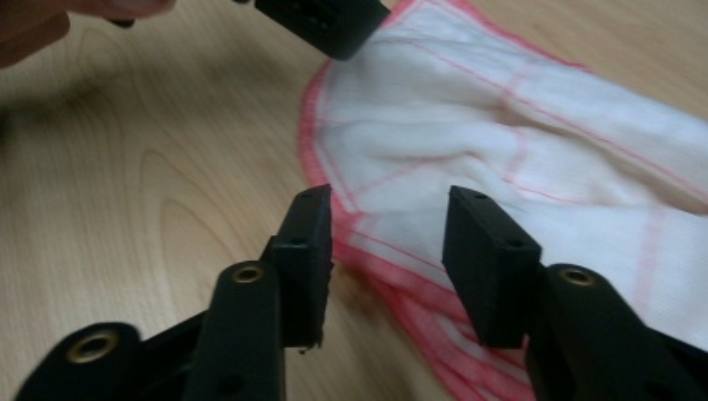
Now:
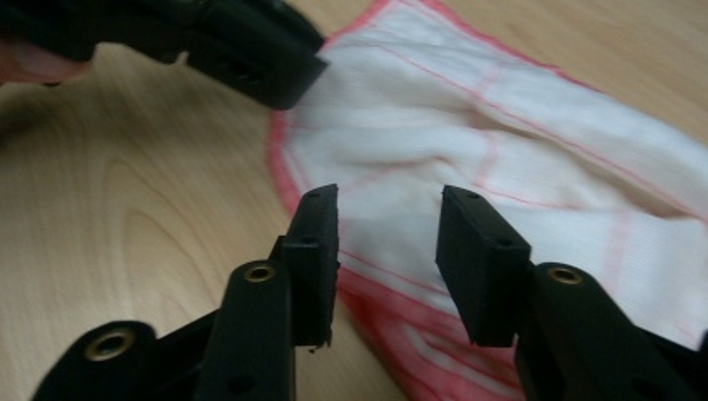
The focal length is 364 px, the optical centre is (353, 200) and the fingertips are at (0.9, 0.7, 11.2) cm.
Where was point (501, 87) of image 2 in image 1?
[533, 84]
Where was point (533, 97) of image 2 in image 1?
[565, 94]
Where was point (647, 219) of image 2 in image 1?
[682, 216]
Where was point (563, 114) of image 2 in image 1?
[596, 111]
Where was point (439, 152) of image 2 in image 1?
[470, 148]
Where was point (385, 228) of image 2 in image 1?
[416, 221]
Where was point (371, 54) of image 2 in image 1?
[403, 50]
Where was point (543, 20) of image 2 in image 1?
[568, 20]
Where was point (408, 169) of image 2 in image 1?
[438, 164]
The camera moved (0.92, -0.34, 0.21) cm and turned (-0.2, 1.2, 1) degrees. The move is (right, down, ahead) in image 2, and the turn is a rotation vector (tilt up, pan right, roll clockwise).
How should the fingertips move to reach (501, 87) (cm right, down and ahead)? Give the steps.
Same point in image 1: (533, 84)
Lens distortion: small
Corrected for the turn = (533, 84) rotated by (0.2, -1.2, -1) degrees = (522, 81)
Parallax in x = 522 − 501 = 21 px
Pixels from centre = 522 − 353 = 169 px
Depth = (focal length × move right − pixels from centre × move ahead) ÷ parallax = (364 × 0.92 − 169 × 0.21) ÷ 21 = (334.88 − 35.49) ÷ 21 = 299.39 ÷ 21 = 14.3 cm
Right of the camera = (x − centre x) × depth ÷ focal length = (501 − 353) × 14.3 ÷ 364 = 5.8 cm
Down from the camera = (y − centre y) × depth ÷ focal length = (87 − 200) × 14.3 ÷ 364 = -4.4 cm
Offset = (right, down, depth) − fingertips = (5.8, -4.4, 14.3) − (0.9, 0.7, 11.2) = (4.9, -5.1, 3.1) cm
Between the fingers? no
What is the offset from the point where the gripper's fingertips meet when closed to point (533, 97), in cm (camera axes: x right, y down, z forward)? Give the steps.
Same point in image 1: (565, 94)
Lens distortion: small
Corrected for the turn = (565, 94) rotated by (0.2, -1.2, -1) degrees = (553, 90)
Parallax in x = 553 − 533 = 20 px
Pixels from centre = 553 − 353 = 200 px
Depth = (focal length × move right − pixels from centre × move ahead) ÷ parallax = (364 × 0.92 − 200 × 0.21) ÷ 20 = (334.88 − 42) ÷ 20 = 292.88 ÷ 20 = 14.6 cm
Right of the camera = (x − centre x) × depth ÷ focal length = (533 − 353) × 14.6 ÷ 364 = 7.2 cm
Down from the camera = (y − centre y) × depth ÷ focal length = (97 − 200) × 14.6 ÷ 364 = -4.1 cm
Offset = (right, down, depth) − fingertips = (7.2, -4.1, 14.6) − (0.9, 0.7, 11.2) = (6.3, -4.8, 3.4) cm
Between the fingers? no
